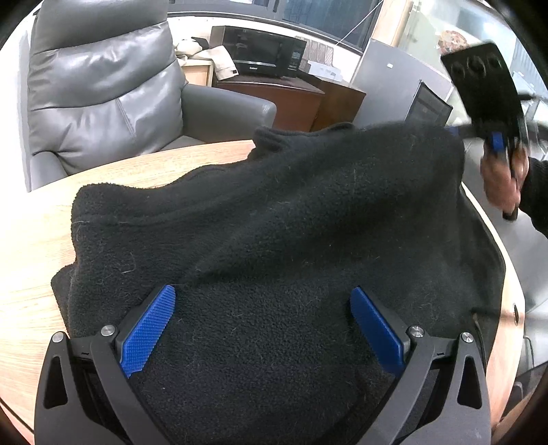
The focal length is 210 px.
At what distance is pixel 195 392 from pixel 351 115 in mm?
1751

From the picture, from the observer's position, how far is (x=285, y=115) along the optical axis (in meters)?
1.130

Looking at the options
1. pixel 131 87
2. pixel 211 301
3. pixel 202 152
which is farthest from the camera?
pixel 131 87

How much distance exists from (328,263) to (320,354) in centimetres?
6.4

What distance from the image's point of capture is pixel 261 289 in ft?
0.445

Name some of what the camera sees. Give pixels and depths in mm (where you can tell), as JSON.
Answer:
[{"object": "grey leather armchair", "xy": [102, 89]}, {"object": "brown cabinet", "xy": [274, 96], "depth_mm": 1003}, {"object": "microwave", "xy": [260, 51], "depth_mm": 856}, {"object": "round wooden table", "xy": [30, 246]}]

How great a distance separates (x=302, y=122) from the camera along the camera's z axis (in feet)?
3.979

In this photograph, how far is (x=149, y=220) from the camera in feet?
0.475

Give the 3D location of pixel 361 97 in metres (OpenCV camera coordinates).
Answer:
(0.720, -0.969, 1.266)

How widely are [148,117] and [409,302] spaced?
2.717 feet

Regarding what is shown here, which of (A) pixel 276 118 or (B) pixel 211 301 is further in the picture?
(A) pixel 276 118

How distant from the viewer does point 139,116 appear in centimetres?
56.6

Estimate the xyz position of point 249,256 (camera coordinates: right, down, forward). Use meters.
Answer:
(-0.010, 0.020, 0.138)

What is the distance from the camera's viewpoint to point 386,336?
72mm

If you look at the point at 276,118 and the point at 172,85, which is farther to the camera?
the point at 276,118

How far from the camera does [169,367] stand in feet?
0.319

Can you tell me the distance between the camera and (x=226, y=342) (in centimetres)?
11.5

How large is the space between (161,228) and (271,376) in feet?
0.416
